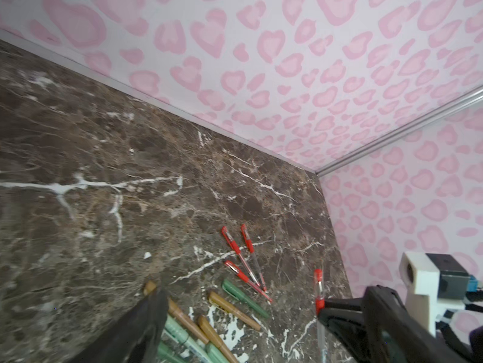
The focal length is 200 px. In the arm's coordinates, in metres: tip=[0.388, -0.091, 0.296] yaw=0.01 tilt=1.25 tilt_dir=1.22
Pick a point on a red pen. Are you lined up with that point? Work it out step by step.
Red pen: at (228, 262)
Spot straight below the gripper: (99, 322)
Offset right in the image ≈ 0.183 m
Offset up in the image ≈ 0.103 m
Image right, in the arm's axes = (cos(yaw), sin(yaw)) = (cos(0.01), sin(0.01)) = (1.000, 0.010)
Image up, in the arm's axes = (-sin(yaw), cos(yaw)) = (-0.010, 1.000)
Move = offset right * image right + offset up * image up = 0.183 * (1.000, 0.010) + 0.103 * (-0.010, 1.000) = (0.182, 0.105) m
Goal = tip + move = (0.388, -0.091) + (0.182, 0.105) = (0.570, 0.014) m
Distance to move = sqrt(0.182^2 + 0.105^2) = 0.210 m
Lined up (within 0.02 m)? 0.210 >= 0.02, so no
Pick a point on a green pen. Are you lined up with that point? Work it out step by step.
Green pen: at (228, 286)
Spot straight below the gripper: (99, 322)
Offset right in the image ≈ 0.187 m
Offset up in the image ≈ 0.061 m
Image right, in the arm's axes = (cos(yaw), sin(yaw)) = (cos(0.01), sin(0.01)) = (1.000, 0.010)
Image up, in the arm's axes = (-sin(yaw), cos(yaw)) = (-0.010, 1.000)
Move = offset right * image right + offset up * image up = 0.187 * (1.000, 0.010) + 0.061 * (-0.010, 1.000) = (0.186, 0.063) m
Goal = tip + move = (0.388, -0.091) + (0.186, 0.063) = (0.574, -0.028) m
Distance to move = sqrt(0.186^2 + 0.063^2) = 0.196 m
Lined up (within 0.02 m)? 0.196 >= 0.02, so no
